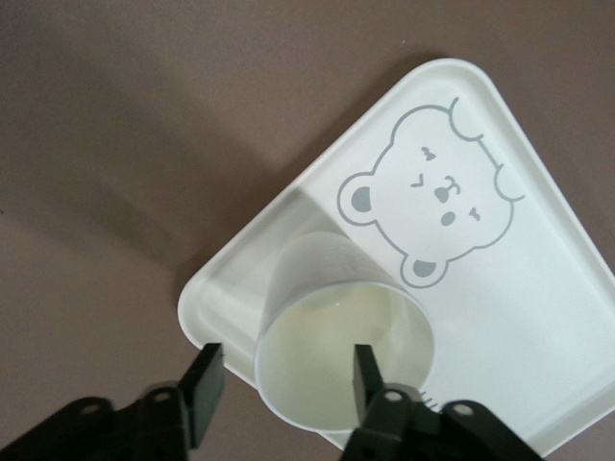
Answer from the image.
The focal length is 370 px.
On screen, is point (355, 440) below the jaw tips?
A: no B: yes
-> B
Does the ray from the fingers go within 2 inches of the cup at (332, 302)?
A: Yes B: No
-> A
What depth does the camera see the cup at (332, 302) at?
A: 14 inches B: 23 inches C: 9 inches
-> C
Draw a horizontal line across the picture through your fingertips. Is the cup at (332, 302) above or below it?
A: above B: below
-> A
